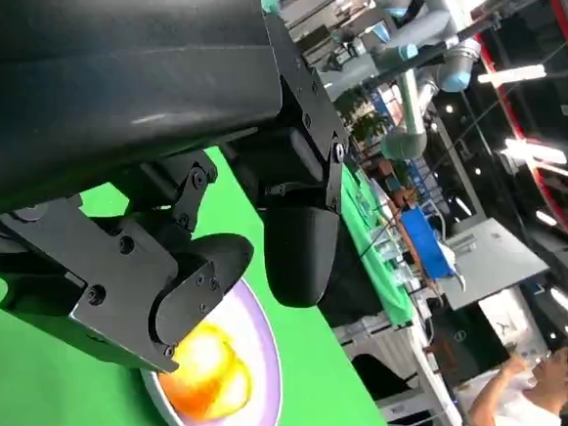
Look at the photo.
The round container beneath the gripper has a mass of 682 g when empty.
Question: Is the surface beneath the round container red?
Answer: No, it is green.

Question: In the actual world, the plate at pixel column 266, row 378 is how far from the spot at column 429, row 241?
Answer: 0.92 metres

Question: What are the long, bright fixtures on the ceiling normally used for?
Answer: Lighting the room.

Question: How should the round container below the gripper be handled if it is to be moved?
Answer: Keep it level and lift it gently so that its contents do not spill out.

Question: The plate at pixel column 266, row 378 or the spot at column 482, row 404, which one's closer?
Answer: the plate at pixel column 266, row 378

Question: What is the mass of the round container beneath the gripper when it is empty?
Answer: 682 g

